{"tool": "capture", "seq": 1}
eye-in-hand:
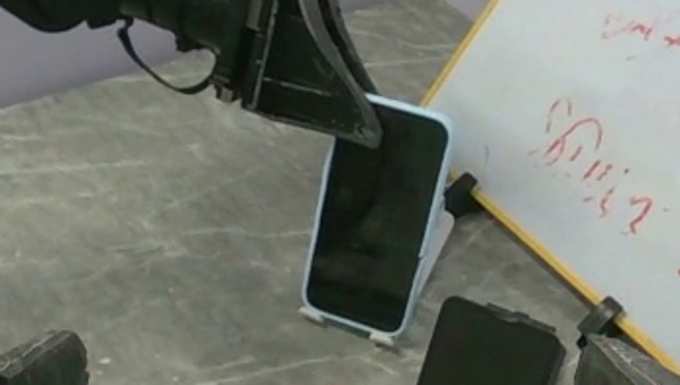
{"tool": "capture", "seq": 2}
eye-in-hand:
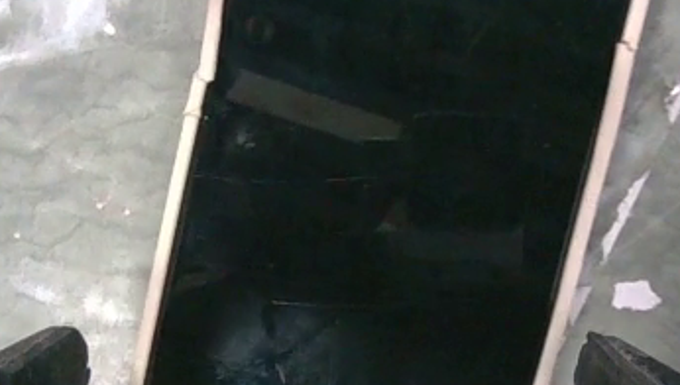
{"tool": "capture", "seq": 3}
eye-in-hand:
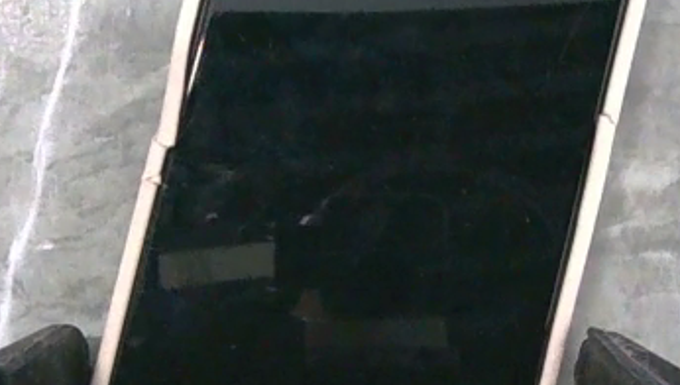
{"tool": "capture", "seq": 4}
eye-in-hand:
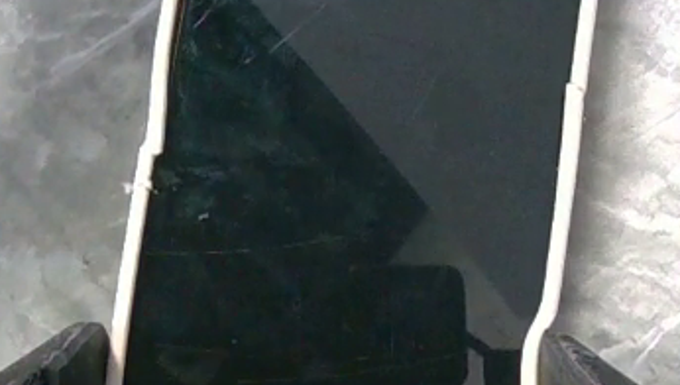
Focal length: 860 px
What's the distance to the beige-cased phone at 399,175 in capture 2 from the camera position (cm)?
15.6 centimetres
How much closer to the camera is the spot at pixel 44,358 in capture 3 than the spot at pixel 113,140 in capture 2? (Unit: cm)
3.9 centimetres
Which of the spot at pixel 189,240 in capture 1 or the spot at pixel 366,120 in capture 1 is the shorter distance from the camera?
The spot at pixel 366,120 in capture 1
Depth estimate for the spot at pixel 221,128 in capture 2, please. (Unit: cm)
15.9 centimetres
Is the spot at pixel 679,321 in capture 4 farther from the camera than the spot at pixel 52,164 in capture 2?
No
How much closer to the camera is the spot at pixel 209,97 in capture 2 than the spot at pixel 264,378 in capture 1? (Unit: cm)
38.5 centimetres
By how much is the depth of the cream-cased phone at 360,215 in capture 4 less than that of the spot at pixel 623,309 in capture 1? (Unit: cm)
40.7 centimetres
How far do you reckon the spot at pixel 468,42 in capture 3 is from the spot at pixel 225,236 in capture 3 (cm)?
5.5 centimetres
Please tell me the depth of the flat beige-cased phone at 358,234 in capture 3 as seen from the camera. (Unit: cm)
15.0 centimetres
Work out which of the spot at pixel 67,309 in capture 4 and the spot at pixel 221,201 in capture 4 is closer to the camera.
The spot at pixel 221,201 in capture 4
